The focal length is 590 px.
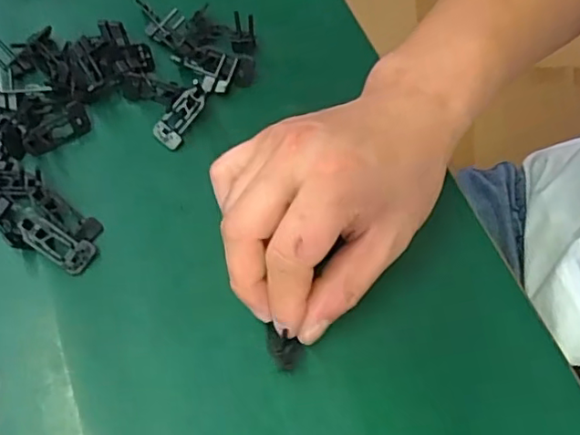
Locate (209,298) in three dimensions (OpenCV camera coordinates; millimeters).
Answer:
(-45, 45, 322)

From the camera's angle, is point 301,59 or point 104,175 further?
point 301,59

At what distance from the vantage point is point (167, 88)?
37.0 cm

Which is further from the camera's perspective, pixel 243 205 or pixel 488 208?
pixel 488 208

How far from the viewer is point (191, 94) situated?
0.366 m

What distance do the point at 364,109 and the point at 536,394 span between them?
0.174 metres

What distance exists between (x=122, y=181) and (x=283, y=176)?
0.122 m

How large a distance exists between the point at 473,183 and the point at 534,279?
12.6 cm

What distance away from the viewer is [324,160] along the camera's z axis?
0.276 m

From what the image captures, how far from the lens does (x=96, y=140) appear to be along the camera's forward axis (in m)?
0.364

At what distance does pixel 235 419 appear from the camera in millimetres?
294

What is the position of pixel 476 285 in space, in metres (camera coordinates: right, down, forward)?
(0.101, 0.038, 0.330)

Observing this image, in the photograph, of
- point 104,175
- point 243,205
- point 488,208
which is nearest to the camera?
point 243,205

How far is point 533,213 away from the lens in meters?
0.441

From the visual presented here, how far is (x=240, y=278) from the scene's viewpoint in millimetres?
289

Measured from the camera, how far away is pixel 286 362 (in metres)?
0.301

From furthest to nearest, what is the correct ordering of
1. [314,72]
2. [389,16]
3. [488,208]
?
[389,16] > [488,208] > [314,72]

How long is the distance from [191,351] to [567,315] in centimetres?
23.4

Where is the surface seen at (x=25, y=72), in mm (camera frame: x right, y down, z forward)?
(-174, -95, 374)

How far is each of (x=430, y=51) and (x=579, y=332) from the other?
192mm

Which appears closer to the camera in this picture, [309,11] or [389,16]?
[309,11]

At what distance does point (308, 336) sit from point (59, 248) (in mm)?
145

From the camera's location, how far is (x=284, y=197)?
280 mm
